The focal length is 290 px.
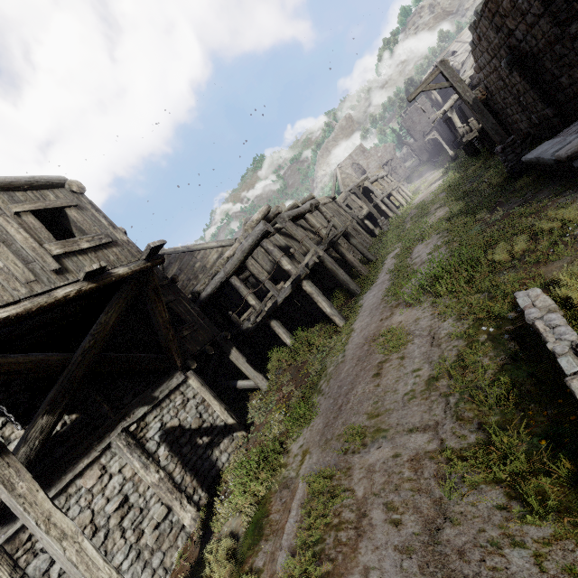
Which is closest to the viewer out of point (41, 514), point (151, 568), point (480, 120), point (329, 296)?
point (41, 514)

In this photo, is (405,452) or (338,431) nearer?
(405,452)

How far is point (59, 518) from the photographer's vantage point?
12.7ft

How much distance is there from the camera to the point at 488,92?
45.7 ft

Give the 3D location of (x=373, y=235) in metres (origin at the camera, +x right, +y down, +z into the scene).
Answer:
(8.11, -5.16, 27.77)

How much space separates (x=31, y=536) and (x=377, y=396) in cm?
662

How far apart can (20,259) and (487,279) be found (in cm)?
916

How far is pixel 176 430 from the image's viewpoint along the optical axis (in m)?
7.68

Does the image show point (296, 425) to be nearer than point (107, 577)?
No

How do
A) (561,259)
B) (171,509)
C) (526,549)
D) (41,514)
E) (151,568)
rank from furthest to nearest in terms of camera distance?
(171,509) → (151,568) → (561,259) → (41,514) → (526,549)

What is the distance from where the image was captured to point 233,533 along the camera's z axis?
18.1ft

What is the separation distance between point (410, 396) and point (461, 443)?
4.20 ft

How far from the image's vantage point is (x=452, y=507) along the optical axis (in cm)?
289

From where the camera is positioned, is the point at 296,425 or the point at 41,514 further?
the point at 296,425

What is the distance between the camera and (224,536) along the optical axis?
17.5 feet

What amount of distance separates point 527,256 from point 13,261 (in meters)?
9.93

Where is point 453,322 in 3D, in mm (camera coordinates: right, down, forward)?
(3052, 627, 5352)

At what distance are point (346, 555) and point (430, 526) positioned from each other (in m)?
1.11

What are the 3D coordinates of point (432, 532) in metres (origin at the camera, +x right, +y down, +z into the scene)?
(1.41, 2.40, 2.85)

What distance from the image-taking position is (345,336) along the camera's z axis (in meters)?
8.78

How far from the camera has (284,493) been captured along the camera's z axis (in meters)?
5.03

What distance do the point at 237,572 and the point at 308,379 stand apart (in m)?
4.84

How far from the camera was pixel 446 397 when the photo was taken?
4.03 meters
